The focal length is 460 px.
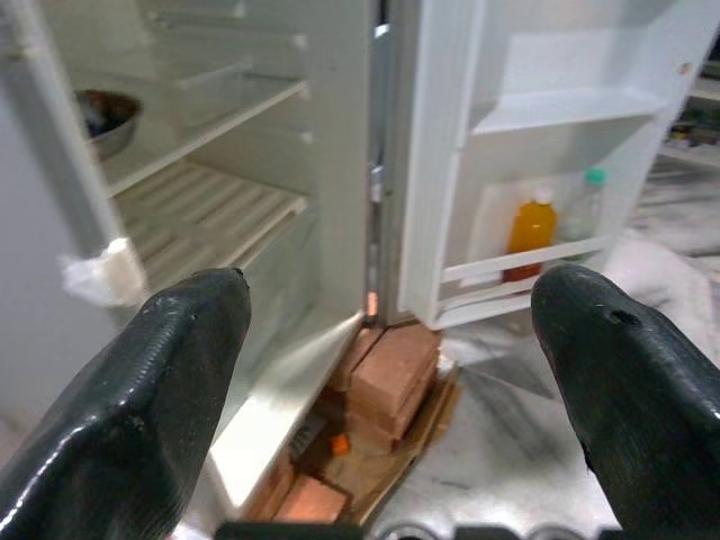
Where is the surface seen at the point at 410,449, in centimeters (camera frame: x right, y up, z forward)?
(9.0, -33.4, 84.9)

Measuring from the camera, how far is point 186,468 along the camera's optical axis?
7.1 cm

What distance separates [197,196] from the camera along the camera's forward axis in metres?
0.667

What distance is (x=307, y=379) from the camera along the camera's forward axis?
0.724m

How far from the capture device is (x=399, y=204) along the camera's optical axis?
67.9 cm

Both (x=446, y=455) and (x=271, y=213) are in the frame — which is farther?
(x=446, y=455)

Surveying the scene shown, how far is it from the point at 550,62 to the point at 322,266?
46.4 centimetres

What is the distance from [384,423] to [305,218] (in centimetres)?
39.4

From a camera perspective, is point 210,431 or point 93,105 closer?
point 210,431

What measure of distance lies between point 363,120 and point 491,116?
168 mm

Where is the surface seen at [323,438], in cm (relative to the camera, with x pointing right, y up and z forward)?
(-7.3, -32.7, 88.8)

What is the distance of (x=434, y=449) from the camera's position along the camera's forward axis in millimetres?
903

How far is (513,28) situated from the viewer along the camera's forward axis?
22.47 inches

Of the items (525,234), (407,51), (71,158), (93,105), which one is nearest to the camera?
(71,158)

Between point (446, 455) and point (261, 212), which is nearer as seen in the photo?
point (261, 212)

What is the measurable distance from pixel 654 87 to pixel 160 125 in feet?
2.130

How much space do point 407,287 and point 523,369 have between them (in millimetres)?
459

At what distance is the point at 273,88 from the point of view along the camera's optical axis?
2.028 ft

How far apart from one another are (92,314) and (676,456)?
311 mm

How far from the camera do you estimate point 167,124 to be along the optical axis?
466mm

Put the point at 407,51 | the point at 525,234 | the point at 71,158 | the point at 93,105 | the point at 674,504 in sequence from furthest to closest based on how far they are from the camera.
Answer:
the point at 525,234
the point at 407,51
the point at 93,105
the point at 71,158
the point at 674,504

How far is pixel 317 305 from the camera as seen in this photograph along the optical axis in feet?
2.772

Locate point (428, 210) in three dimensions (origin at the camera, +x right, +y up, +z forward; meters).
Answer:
(0.093, 0.081, 0.640)
